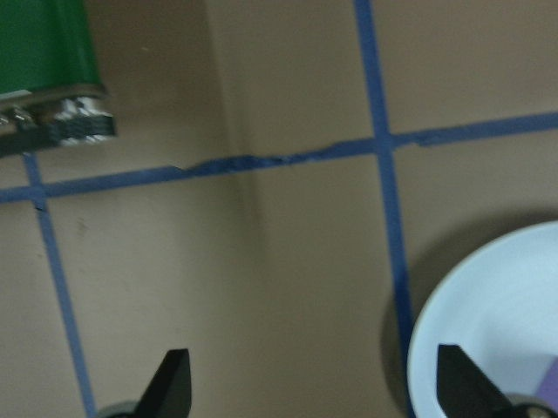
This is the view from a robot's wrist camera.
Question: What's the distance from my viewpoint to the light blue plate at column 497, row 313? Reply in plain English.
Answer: The light blue plate at column 497, row 313 has a depth from the camera of 26 centimetres.

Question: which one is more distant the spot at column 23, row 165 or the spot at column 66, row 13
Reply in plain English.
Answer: Between the spot at column 66, row 13 and the spot at column 23, row 165, the one that lies farther from the camera is the spot at column 23, row 165.

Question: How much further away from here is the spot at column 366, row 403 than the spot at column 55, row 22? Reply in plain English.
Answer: The distance from the camera to the spot at column 366, row 403 minus the distance to the spot at column 55, row 22 comes out to 8 centimetres.

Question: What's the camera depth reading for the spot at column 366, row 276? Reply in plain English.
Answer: The spot at column 366, row 276 sits 27 centimetres from the camera.

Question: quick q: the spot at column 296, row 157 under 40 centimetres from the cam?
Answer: Yes

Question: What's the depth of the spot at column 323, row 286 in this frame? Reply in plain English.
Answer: From where the picture was taken, the spot at column 323, row 286 is about 27 centimetres away.

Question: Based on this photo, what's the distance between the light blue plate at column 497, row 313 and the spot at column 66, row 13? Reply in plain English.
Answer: In the real scene, the light blue plate at column 497, row 313 and the spot at column 66, row 13 are separated by 30 centimetres, point to point.

